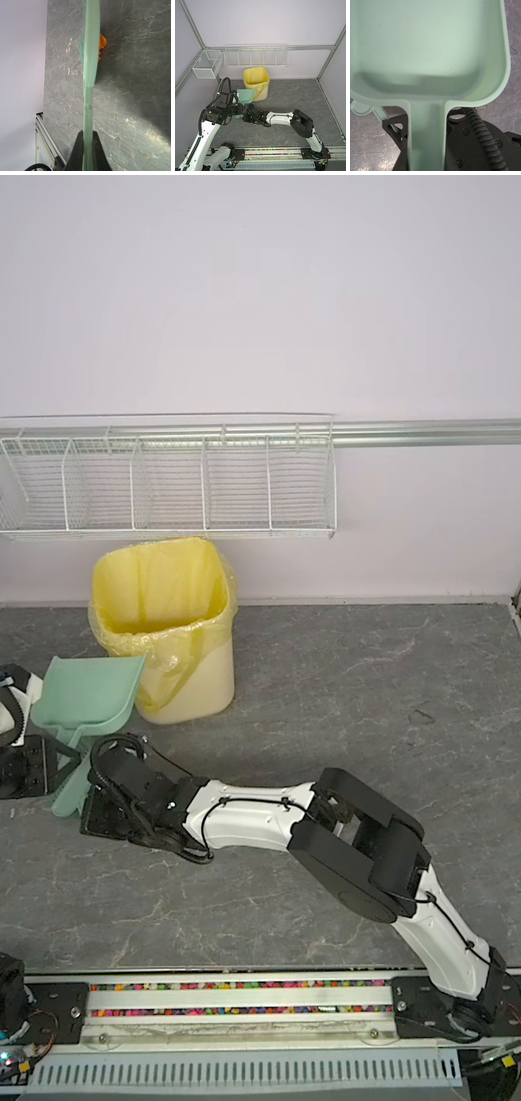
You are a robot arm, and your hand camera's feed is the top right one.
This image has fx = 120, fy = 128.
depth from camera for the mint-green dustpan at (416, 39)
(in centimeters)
Its depth is about 10.9 cm.

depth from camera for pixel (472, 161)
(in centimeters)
Its depth is about 11.0 cm.

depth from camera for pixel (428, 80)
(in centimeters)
Its depth is about 11.0 cm.

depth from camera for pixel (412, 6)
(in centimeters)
Its depth is about 11.0 cm.

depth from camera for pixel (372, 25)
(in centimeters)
Its depth is about 10.1 cm.

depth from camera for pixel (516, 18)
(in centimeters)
Its depth is about 62.5 cm.

